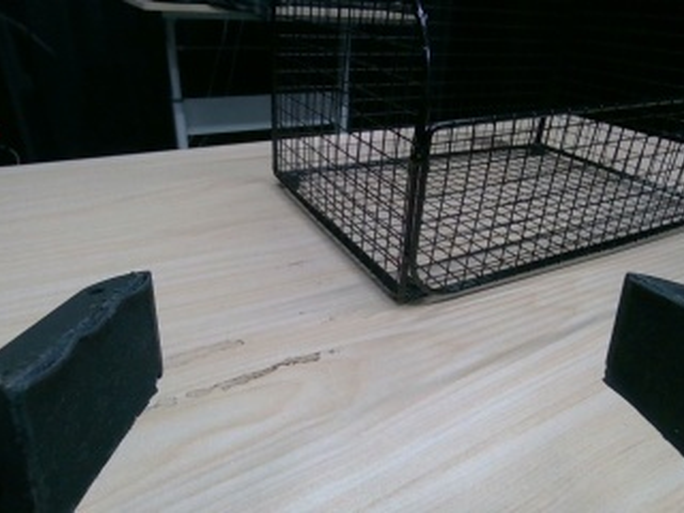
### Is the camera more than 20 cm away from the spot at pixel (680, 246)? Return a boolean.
true

